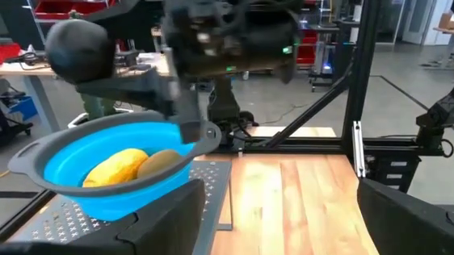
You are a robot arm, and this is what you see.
Figure out the distance from the fingertips to the yellow-orange oval fruit @ 116,169.
Around 0.298m to the yellow-orange oval fruit @ 116,169.
